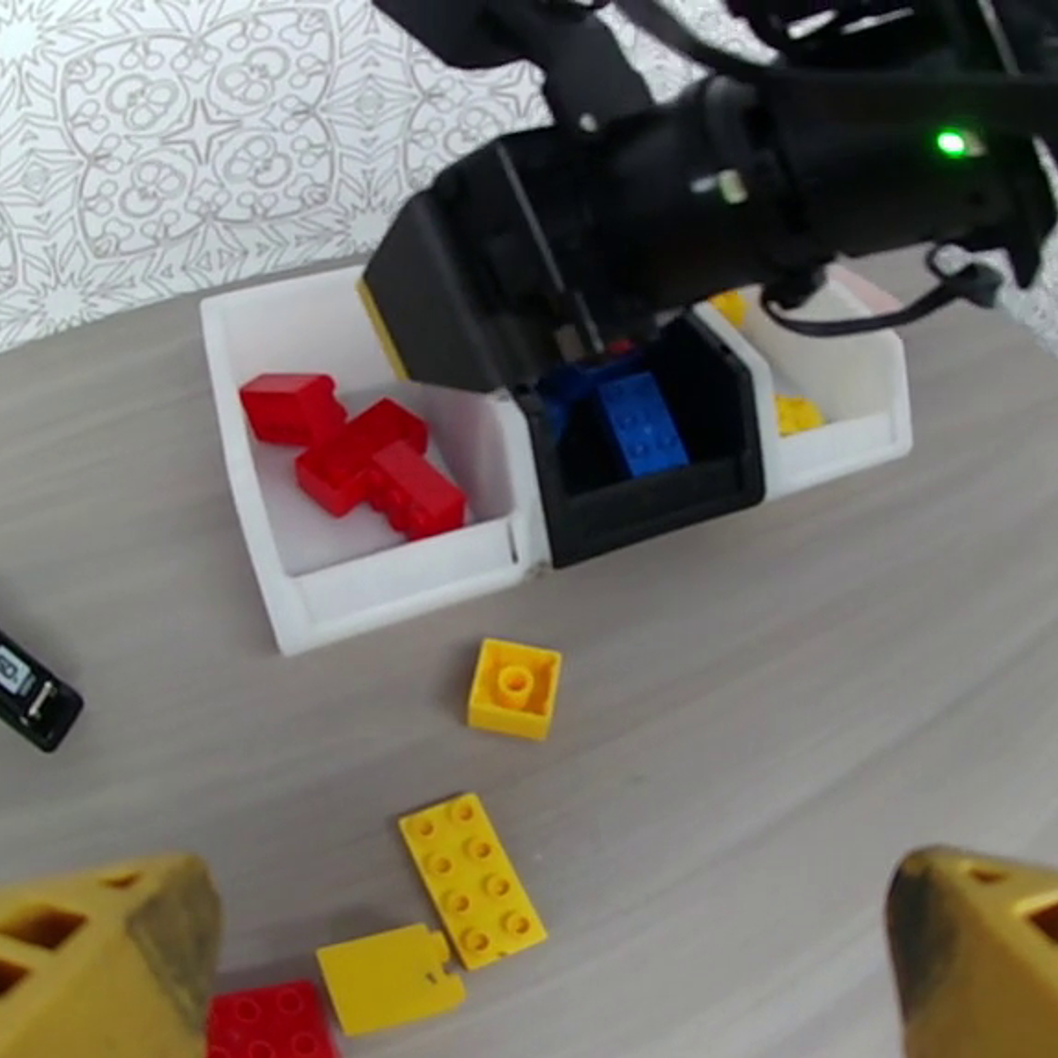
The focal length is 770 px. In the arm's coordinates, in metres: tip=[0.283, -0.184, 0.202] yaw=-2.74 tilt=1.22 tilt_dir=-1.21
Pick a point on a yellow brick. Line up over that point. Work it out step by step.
Yellow brick: pixel (472, 885)
Spot straight below the gripper: (476, 1027)
Gap right in the picture: about -0.003 m
Gap up in the picture: about 0.054 m
Picture right, in the arm's axes = (cos(yaw), sin(yaw)) = (cos(-2.74), sin(-2.74)) = (-0.920, -0.391)
Picture up, in the arm's axes = (-sin(yaw), cos(yaw)) = (0.391, -0.920)
Move = gap right * picture right + gap up * picture up = -0.003 * (-0.920, -0.391) + 0.054 * (0.391, -0.920) = (0.024, -0.049) m
New position = tip + move = (0.283, -0.184) + (0.024, -0.049) = (0.307, -0.233) m
Distance to move = sqrt(0.024^2 + (-0.049)^2) = 0.055 m
Already lined up (within 0.02 m)? 0.055 >= 0.02, so no
